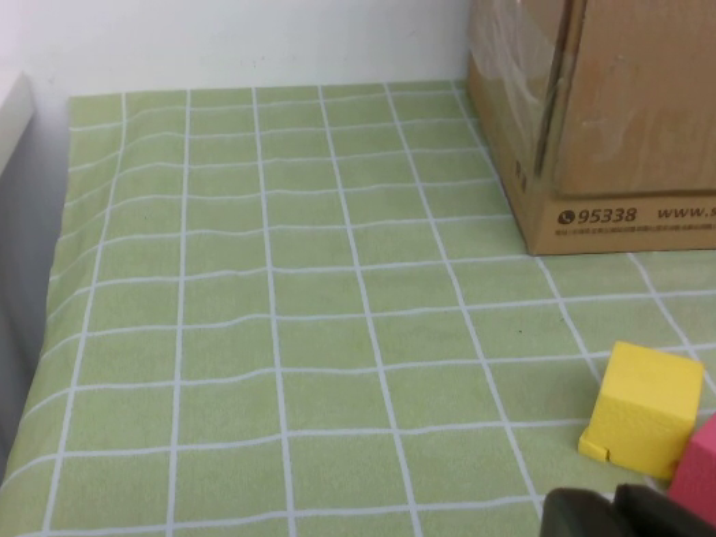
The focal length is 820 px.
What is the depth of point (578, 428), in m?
0.363
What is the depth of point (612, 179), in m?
0.417
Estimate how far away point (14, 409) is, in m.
0.794
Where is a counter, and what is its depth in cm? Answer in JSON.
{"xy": [257, 410], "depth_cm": 37.9}
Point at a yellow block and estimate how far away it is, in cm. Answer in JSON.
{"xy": [646, 410], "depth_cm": 32.3}
